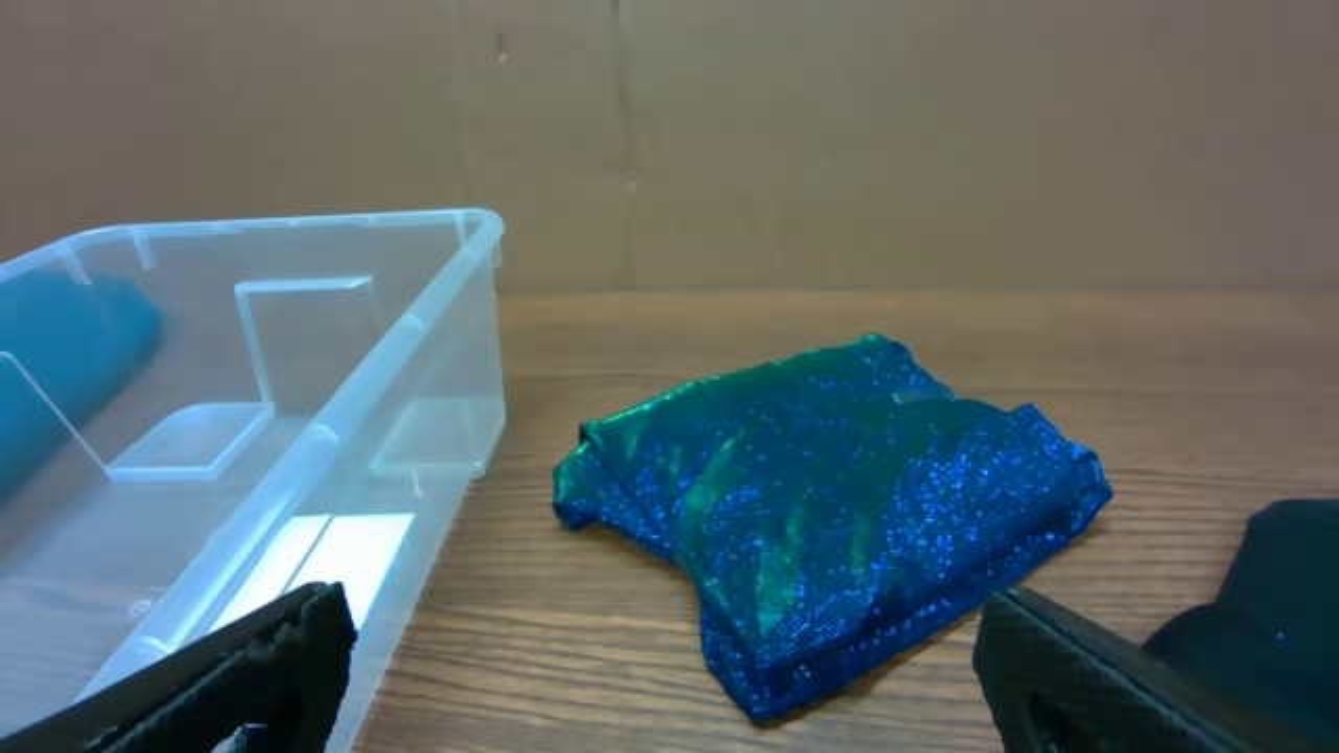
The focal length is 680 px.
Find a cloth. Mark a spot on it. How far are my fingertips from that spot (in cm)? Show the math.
Where the fingertips would meet: pixel (662, 623), depth ≈ 9.5 cm
Cloth: pixel (852, 498), depth ≈ 31.1 cm
Ahead = object depth - fingertip depth = 31.1 - 9.5 = 21.6 cm
Right of the fingertips ≈ 8.7 cm
Down from the fingertips ≈ 2.2 cm
Total distance = sqrt(ahead^2 + right^2 + down^2) = sqrt(21.6^2 + 8.7^2 + 2.2^2) = 23.4 cm
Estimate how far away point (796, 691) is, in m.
0.262
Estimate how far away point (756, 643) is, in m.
0.256
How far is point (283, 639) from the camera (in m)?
0.079
